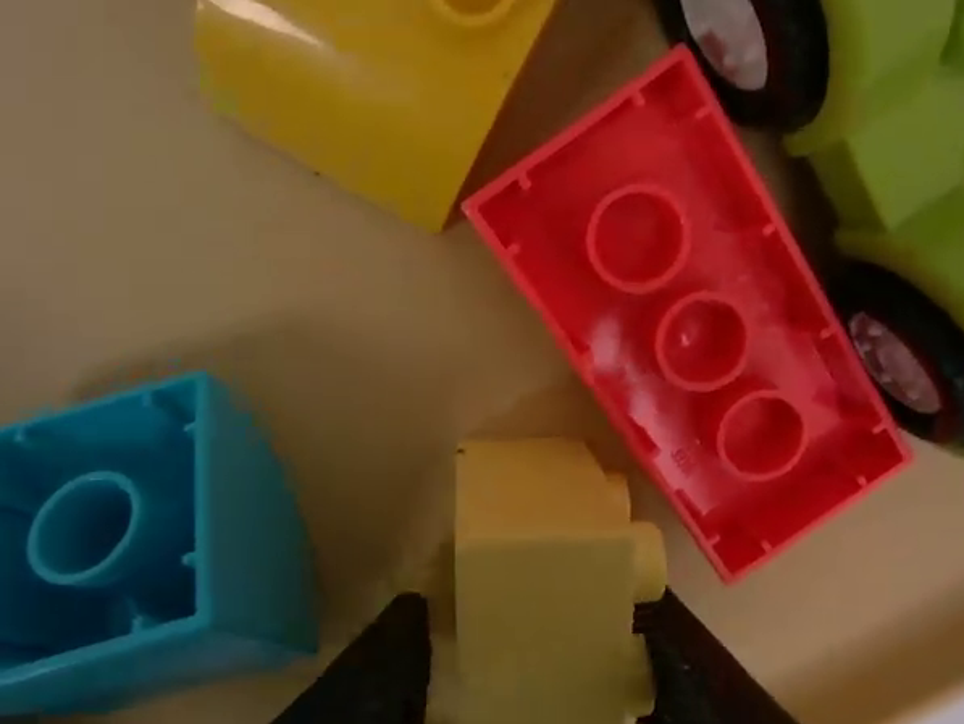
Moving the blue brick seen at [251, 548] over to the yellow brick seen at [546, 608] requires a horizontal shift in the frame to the right.
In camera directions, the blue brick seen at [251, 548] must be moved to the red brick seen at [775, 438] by 70 mm right, 13 mm up and 9 mm forward.
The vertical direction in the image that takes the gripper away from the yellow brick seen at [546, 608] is down.
